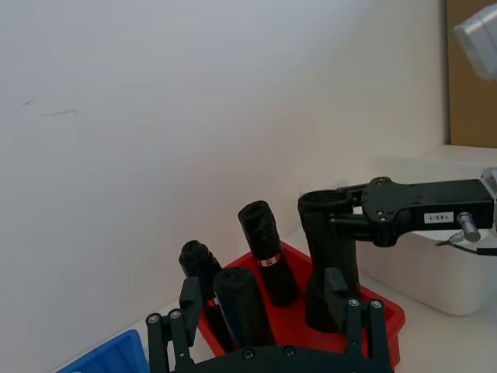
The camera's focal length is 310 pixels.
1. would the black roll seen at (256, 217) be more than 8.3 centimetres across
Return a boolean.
false
